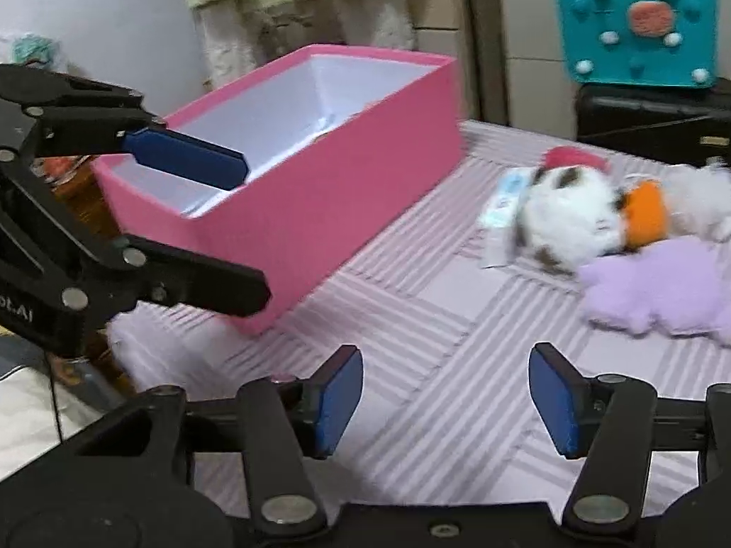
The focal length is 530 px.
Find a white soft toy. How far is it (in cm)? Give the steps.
Position in the image: (572, 222)
Opposite edges: (571, 166), (571, 271)
Apparent size = 271 - 166 = 105 px
Real size: about 7.3 cm
Depth = focal length * real size / apparent size = 530 * 7.3 / 105 = 36.8 cm
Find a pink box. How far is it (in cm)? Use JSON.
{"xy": [344, 135], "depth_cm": 37.7}
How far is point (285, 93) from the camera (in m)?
0.56
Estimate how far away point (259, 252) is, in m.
0.34
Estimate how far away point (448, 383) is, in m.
0.32
